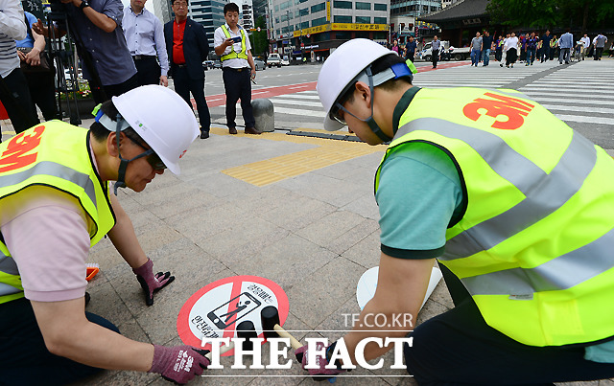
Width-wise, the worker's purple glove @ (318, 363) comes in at 0.11 metres.
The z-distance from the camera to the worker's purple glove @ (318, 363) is 1.23 metres.
